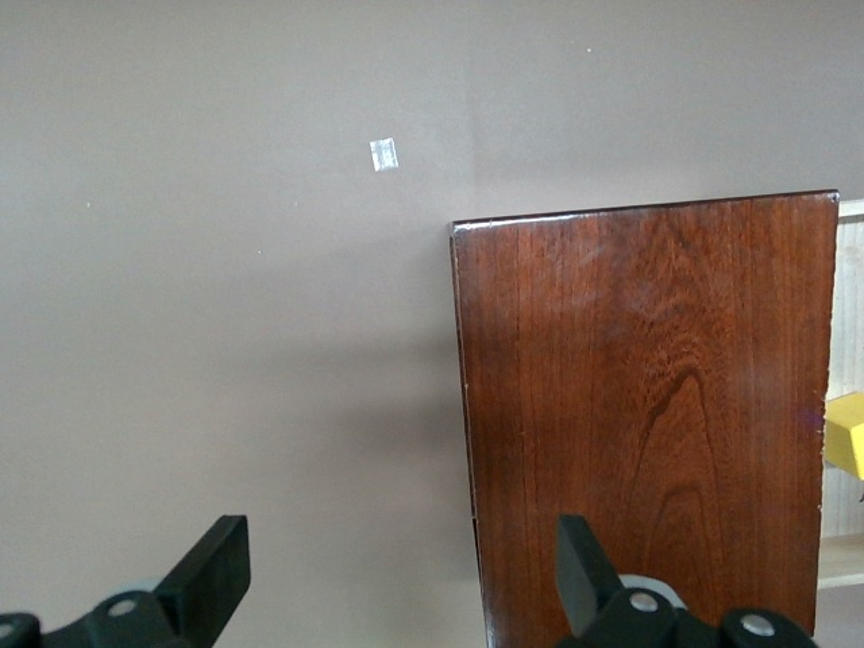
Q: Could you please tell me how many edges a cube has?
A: A cube has twelve edges.
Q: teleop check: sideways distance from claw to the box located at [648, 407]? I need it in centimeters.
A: right 15.9 centimeters
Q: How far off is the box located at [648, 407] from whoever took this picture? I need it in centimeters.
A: 36.7 centimeters
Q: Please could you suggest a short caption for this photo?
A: Gripper facing a glossy wooden panel
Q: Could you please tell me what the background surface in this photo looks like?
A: It is a plain, smooth grey surface with a few tiny pale specks.
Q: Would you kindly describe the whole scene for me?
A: A glossy reddish-brown wooden panel stands out against a plain grey surface, with part of a pale wooden structure and a yellow object at the right edge. A small, shiny silvery square is stuck on the grey surface above and to the left of the panel. Two black gripper fingers reach in from the bottom of the view.
